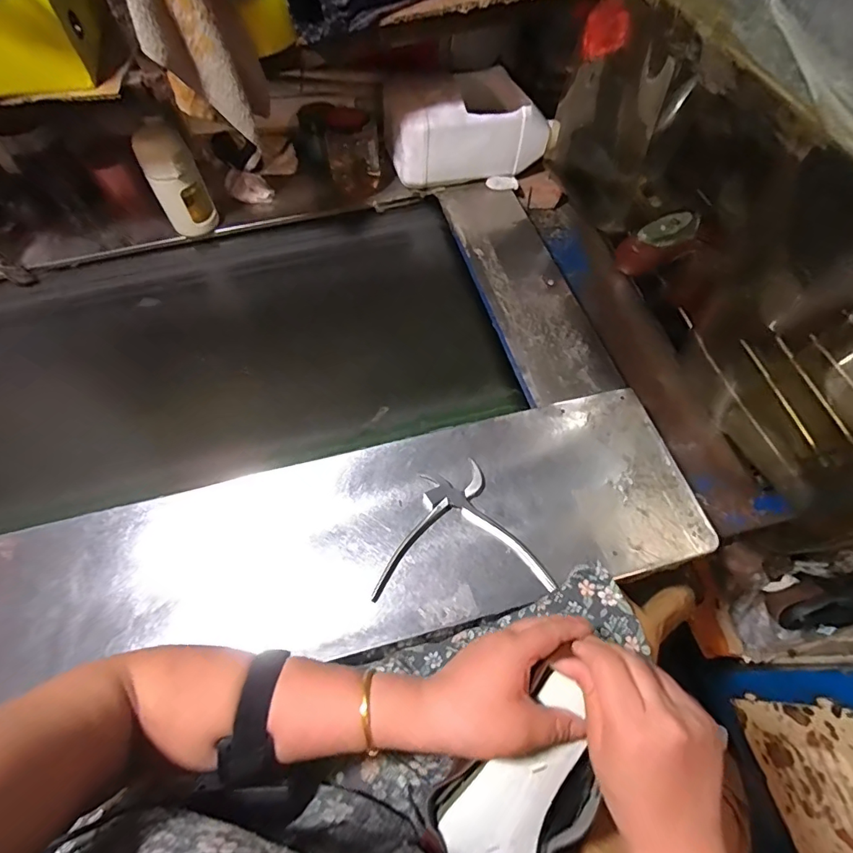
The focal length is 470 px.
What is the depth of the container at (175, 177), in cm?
74.1
